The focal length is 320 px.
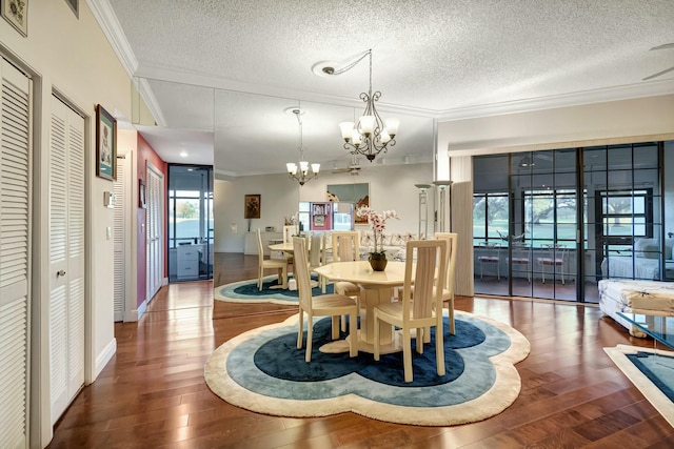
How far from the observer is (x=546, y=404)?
2088 mm

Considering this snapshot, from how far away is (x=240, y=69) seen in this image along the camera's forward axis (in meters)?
3.63

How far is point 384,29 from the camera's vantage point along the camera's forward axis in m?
2.83

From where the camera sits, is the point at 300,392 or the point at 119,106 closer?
the point at 300,392

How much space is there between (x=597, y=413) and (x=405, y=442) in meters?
1.26

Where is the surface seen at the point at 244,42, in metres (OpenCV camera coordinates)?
(-0.87, -1.72, 3.05)

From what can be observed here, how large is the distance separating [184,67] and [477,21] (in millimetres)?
3013

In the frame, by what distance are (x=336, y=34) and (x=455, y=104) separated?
2.63 meters

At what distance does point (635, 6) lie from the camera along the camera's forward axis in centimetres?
258

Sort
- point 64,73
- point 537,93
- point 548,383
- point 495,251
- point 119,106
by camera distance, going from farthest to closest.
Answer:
point 495,251 → point 537,93 → point 119,106 → point 548,383 → point 64,73

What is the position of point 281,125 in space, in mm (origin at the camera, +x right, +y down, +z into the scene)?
(-794, -1422, 4629)

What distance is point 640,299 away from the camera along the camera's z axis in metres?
3.36

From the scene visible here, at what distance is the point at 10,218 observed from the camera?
150cm

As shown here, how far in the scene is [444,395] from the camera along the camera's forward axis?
7.08 ft

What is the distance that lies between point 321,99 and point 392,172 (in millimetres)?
1777

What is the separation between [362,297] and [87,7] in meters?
3.09

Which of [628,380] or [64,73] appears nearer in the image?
[64,73]

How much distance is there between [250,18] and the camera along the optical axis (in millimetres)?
2670

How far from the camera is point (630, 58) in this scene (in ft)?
11.3

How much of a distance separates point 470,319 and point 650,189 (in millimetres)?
3197

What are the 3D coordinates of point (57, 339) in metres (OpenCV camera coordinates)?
(-1.70, 0.70, 1.96)

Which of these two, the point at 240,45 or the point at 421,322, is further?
the point at 240,45

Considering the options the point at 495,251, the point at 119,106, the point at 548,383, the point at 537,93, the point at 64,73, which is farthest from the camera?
the point at 495,251
